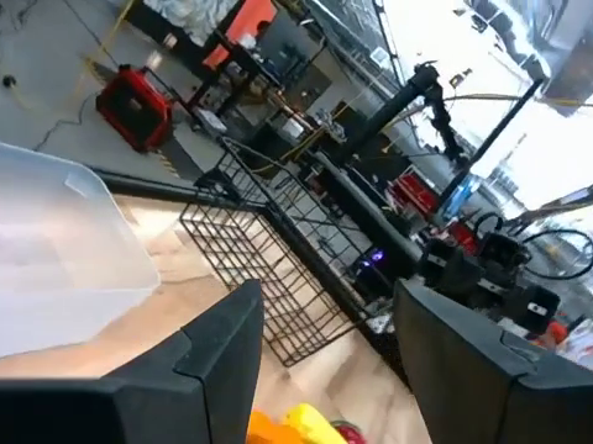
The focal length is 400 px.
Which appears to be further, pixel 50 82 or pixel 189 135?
pixel 189 135

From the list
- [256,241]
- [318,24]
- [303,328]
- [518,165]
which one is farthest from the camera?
[318,24]

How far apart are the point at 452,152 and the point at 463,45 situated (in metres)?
2.657

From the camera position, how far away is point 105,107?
2765 millimetres

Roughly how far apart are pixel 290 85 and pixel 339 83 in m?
0.610

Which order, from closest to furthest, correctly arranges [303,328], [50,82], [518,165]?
[303,328] < [50,82] < [518,165]

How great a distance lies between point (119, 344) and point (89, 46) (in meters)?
4.168

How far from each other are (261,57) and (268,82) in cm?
28.4

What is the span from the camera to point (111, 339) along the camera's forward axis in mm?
297

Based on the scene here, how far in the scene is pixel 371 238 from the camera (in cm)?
111.8

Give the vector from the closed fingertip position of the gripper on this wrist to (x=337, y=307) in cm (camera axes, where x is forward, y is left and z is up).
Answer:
(63.0, -6.7, -13.9)

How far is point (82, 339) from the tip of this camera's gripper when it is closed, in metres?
0.238

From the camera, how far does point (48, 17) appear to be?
3.398m

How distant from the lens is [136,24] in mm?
5352

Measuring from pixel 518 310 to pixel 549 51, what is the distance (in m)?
3.171

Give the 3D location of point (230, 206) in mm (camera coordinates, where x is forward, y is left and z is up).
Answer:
(682, 112, 26)

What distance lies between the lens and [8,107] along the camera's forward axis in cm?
199.7

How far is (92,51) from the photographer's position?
3610 mm

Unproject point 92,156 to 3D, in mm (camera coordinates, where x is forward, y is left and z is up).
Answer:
(2272, 1169, 378)

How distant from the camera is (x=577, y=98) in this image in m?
2.910

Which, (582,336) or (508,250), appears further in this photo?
(582,336)

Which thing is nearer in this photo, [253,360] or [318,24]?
[253,360]

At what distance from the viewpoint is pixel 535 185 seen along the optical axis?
11.082 feet

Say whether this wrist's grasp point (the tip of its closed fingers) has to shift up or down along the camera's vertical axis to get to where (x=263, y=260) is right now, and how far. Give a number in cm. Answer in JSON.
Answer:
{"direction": "down", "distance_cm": 4.2}

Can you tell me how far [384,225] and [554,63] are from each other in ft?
8.927

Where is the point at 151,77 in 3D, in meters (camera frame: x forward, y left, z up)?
(2.865, 1.043, 1.043)

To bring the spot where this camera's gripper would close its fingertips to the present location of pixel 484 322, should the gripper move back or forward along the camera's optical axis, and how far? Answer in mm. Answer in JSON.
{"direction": "back", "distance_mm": 31}
